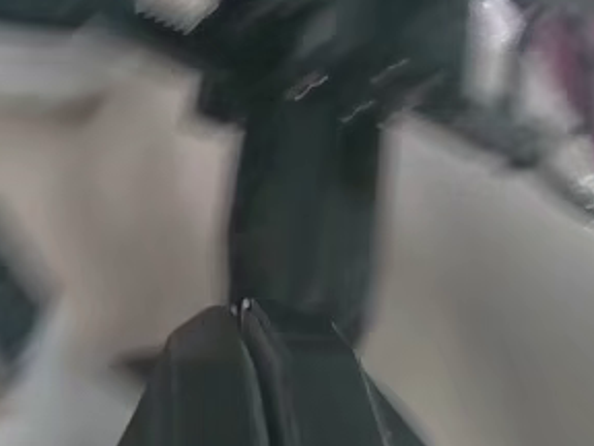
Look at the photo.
The camera is separated from the surface at (1, 23) by 209 millimetres.
Along the camera's viewing axis, the surface at (516, 162) is 196 millimetres out.
Between the surface at (370, 432) and the surface at (345, 29), the object deeper in the scene is the surface at (345, 29).
The camera sees the surface at (205, 56) at a depth of 188 millimetres.
The distance from the camera to the surface at (366, 242) comes out to 169 millimetres.
The distance of the surface at (186, 56) from the surface at (370, 432) is about 139 millimetres.
Taking depth into account, the surface at (205, 56) and the surface at (1, 23) are 62 millimetres apart.
